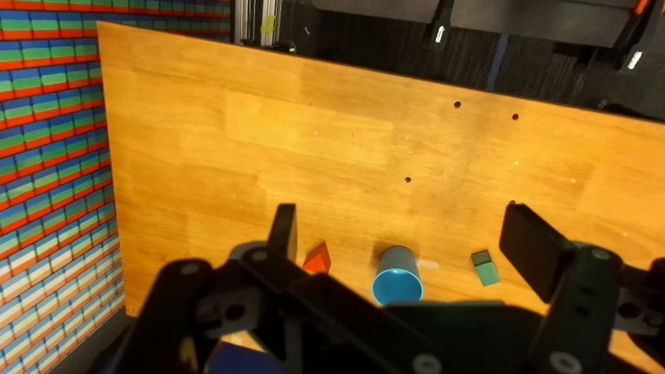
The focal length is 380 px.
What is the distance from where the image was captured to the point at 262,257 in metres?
0.11

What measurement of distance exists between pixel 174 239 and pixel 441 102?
1.787 feet

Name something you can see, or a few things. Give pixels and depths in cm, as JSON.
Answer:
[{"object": "blue cup", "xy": [398, 280], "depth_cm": 63.5}]

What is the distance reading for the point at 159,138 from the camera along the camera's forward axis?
2.156 ft

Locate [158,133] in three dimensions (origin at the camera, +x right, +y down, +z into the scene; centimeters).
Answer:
(-30.2, -9.5, 65.4)

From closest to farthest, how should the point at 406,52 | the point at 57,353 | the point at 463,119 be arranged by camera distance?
the point at 463,119 < the point at 57,353 < the point at 406,52

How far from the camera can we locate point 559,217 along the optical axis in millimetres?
561

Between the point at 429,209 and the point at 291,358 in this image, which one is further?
the point at 429,209

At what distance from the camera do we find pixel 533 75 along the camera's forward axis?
1.21 meters

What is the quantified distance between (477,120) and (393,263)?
24.9cm

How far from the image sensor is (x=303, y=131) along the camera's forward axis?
598 millimetres

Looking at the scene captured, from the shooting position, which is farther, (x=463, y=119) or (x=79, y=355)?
(x=79, y=355)

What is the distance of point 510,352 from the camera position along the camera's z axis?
8.1 cm

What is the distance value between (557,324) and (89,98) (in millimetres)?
830

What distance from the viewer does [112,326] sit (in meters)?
0.95

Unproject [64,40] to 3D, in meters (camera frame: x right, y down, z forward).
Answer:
(-0.449, -0.247, 0.635)

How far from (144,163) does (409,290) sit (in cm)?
51.2

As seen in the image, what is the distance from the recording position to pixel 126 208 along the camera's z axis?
0.73 metres
